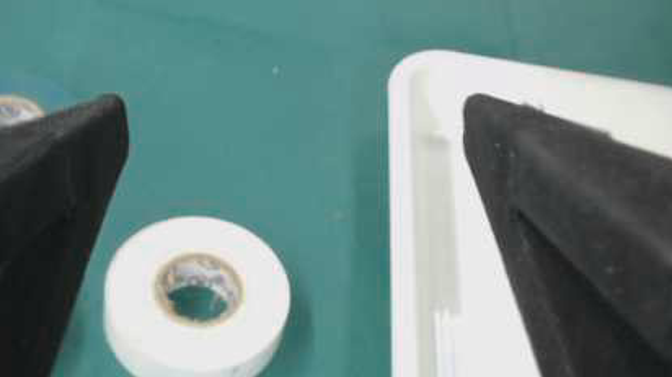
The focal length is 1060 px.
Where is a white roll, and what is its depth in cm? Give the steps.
Location: (178, 351)
Edges: (105, 306), (287, 306)
Span in the image = 287 − 105 = 182 px
Actual span ≈ 7.3 cm
Depth = focal length × actual span ÷ span in the image = 1060 × 7.3 ÷ 182 = 42.5 cm
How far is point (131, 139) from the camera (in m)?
0.505
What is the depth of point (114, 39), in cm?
55.4
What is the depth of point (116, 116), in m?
0.150
